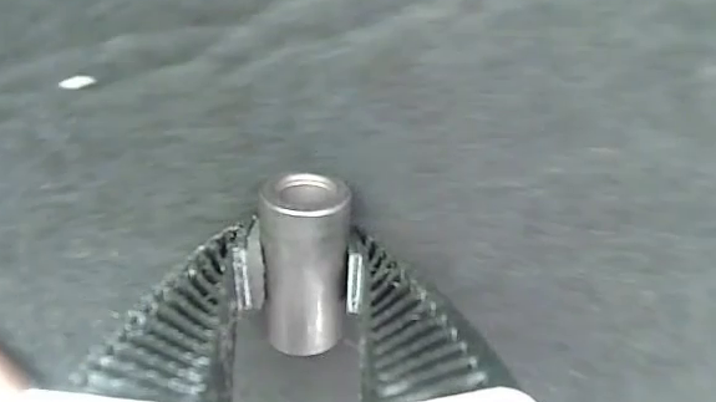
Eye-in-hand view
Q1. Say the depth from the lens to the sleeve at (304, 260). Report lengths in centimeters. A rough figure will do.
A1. 11

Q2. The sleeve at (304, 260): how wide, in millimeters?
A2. 16

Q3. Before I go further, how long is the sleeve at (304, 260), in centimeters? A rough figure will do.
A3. 4

